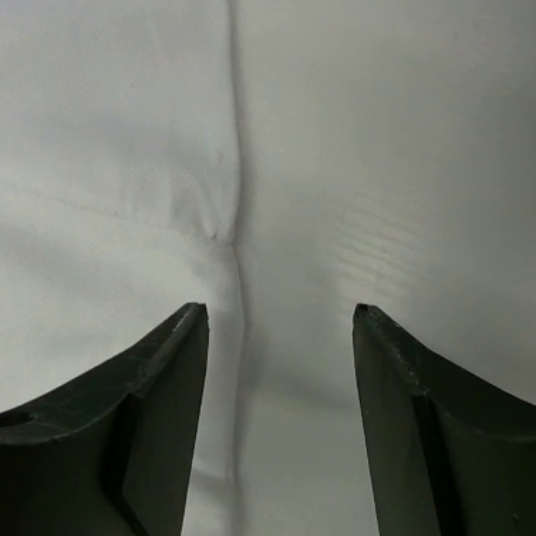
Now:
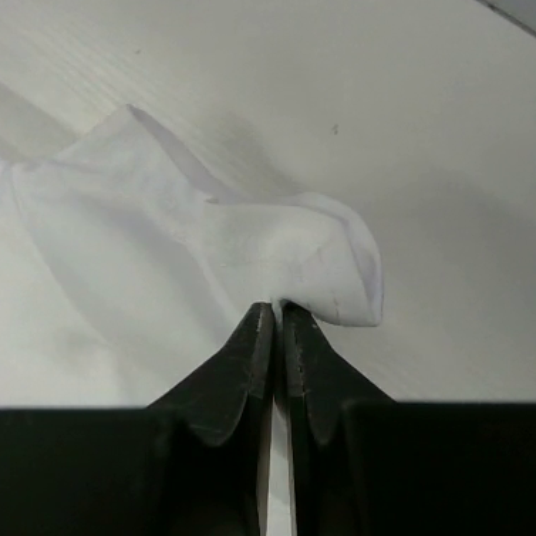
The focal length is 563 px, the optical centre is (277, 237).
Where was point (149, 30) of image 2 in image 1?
out of view
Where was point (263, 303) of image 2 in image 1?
moved
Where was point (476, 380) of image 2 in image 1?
[361, 126]
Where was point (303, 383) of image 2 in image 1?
on the gripper
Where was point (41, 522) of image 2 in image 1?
on the gripper
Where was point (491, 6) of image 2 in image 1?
out of view
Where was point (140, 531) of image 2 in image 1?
on the gripper
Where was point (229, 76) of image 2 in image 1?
out of view
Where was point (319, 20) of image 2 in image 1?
out of view
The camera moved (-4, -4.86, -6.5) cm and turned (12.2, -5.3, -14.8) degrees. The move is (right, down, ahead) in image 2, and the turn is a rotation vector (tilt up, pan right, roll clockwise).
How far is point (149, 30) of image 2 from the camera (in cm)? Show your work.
In image 1: out of view, so can't triangulate
Depth ≈ 26.3 cm
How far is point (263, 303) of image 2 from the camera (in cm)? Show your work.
In image 1: it moved, so can't triangulate
Depth ≈ 14.4 cm
